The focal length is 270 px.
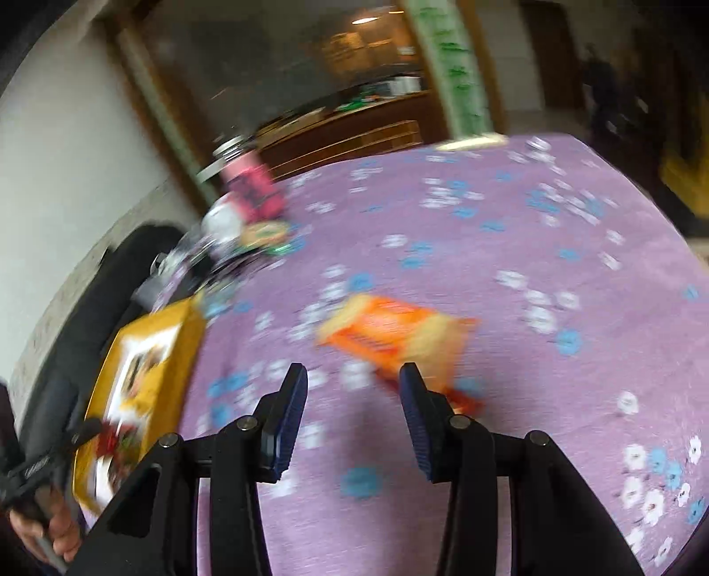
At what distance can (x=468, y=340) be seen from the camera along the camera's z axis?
0.650ft

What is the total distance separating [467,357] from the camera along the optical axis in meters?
0.189

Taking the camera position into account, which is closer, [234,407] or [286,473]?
[286,473]

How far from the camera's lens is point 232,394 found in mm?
241

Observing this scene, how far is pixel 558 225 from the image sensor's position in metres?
0.234

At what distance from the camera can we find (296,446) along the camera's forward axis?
18.6cm

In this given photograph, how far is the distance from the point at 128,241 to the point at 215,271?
4.042ft

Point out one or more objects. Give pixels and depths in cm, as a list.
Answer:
- box (186, 328): 30.6 cm
- small red packet (465, 401): 16.1 cm
- orange packet (390, 332): 20.0 cm

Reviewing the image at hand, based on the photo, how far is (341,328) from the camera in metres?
0.226

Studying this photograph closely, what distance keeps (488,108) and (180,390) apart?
1380 mm

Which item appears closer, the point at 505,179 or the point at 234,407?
the point at 234,407

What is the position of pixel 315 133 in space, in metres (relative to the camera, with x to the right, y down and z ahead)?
(-0.164, -0.707, 1.006)

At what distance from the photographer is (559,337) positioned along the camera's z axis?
0.537 ft

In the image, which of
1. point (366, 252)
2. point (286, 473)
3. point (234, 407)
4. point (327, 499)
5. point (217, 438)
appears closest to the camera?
point (217, 438)

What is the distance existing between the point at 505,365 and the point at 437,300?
0.289ft

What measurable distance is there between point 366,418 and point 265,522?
116 millimetres

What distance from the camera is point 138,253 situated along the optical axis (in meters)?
1.083

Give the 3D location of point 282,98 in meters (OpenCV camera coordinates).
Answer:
(-0.358, -1.006, 1.064)
